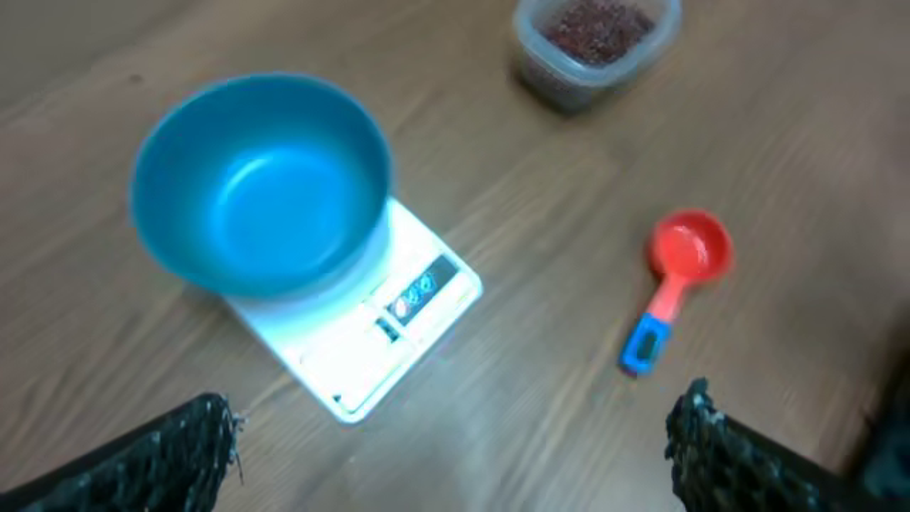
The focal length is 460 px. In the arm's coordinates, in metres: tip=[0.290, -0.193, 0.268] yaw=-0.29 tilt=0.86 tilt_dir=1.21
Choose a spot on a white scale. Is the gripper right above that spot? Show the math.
White scale: pixel (349, 334)
Where the gripper would land: (424, 443)
Error right in the picture ≈ -0.059 m
Error up in the picture ≈ 0.076 m
Picture right, in the arm's axes = (cos(yaw), sin(yaw)) = (cos(-0.29), sin(-0.29)) = (0.958, -0.286)
Picture up, in the arm's axes = (-sin(yaw), cos(yaw)) = (0.286, 0.958)
Move = error right × picture right + error up × picture up = -0.059 × (0.958, -0.286) + 0.076 × (0.286, 0.958) = (-0.035, 0.090) m
New position = tip + move = (0.290, -0.193) + (-0.035, 0.090) = (0.255, -0.103) m
Distance to move = √((-0.035)² + 0.090²) = 0.097 m
Lined up (within 0.02 m)? 0.097 ≥ 0.02, so no
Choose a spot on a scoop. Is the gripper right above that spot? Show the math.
Scoop: pixel (690, 253)
Where the gripper would land: (424, 443)
Error right in the picture ≈ 0.233 m
Error up in the picture ≈ 0.158 m
Picture right, in the arm's axes = (cos(yaw), sin(yaw)) = (cos(-0.29), sin(-0.29)) = (0.958, -0.286)
Picture up, in the arm's axes = (-sin(yaw), cos(yaw)) = (0.286, 0.958)
Move = error right × picture right + error up × picture up = 0.233 × (0.958, -0.286) + 0.158 × (0.286, 0.958) = (0.268, 0.085) m
New position = tip + move = (0.290, -0.193) + (0.268, 0.085) = (0.558, -0.108) m
Distance to move = √(0.268² + 0.085²) = 0.281 m
Lined up (within 0.02 m)? 0.281 ≥ 0.02, so no
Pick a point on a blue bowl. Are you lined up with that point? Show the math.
Blue bowl: pixel (263, 177)
Where the gripper would land: (424, 443)
Error right in the picture ≈ -0.136 m
Error up in the picture ≈ 0.197 m
Picture right, in the arm's axes = (cos(yaw), sin(yaw)) = (cos(-0.29), sin(-0.29)) = (0.958, -0.286)
Picture up, in the arm's axes = (-sin(yaw), cos(yaw)) = (0.286, 0.958)
Move = error right × picture right + error up × picture up = -0.136 × (0.958, -0.286) + 0.197 × (0.286, 0.958) = (-0.074, 0.228) m
New position = tip + move = (0.290, -0.193) + (-0.074, 0.228) = (0.216, 0.035) m
Distance to move = √((-0.074)² + 0.228²) = 0.240 m
Lined up (within 0.02 m)? 0.240 ≥ 0.02, so no
